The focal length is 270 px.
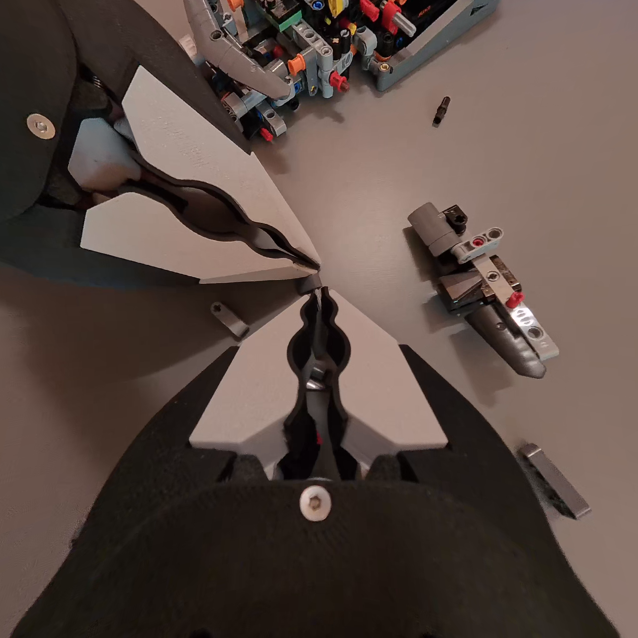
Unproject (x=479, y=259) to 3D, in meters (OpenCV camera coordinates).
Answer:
(0.083, -0.031, 0.138)

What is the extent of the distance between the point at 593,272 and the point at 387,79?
6.69 inches

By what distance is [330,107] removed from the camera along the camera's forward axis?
0.585ft

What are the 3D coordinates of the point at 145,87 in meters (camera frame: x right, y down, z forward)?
(-0.056, -0.075, 0.087)

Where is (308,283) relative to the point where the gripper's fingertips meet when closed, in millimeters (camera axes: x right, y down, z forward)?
(-7, -6, 6)

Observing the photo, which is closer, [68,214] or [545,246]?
[68,214]

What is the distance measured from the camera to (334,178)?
0.557 ft

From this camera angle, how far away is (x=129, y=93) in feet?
0.28

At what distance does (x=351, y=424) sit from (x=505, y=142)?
7.89 inches

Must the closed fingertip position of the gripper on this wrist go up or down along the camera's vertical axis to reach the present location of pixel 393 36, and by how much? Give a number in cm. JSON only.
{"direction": "up", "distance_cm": 15.8}

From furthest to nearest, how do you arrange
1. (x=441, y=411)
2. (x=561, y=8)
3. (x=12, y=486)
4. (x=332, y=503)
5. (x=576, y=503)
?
1. (x=561, y=8)
2. (x=12, y=486)
3. (x=576, y=503)
4. (x=441, y=411)
5. (x=332, y=503)

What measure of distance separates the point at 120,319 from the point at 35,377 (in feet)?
0.19

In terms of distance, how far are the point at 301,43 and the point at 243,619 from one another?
0.24 meters

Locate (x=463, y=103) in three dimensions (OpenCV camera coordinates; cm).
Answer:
(9.3, -14.0, 17.3)

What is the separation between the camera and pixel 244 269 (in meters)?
0.12

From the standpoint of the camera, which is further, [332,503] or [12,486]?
[12,486]

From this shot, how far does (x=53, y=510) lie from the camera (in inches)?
5.69

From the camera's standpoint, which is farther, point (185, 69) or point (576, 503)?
point (576, 503)

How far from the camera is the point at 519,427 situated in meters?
0.14

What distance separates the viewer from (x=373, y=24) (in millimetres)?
166

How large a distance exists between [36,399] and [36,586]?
95 millimetres

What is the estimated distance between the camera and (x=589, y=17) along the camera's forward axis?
0.18 metres

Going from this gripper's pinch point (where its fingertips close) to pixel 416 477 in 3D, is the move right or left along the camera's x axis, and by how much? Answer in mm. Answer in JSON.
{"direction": "right", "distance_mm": 20}

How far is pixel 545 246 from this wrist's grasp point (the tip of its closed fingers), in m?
0.13

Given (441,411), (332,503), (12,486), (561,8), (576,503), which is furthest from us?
(561,8)

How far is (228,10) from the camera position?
199 mm

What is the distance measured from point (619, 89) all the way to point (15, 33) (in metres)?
0.29
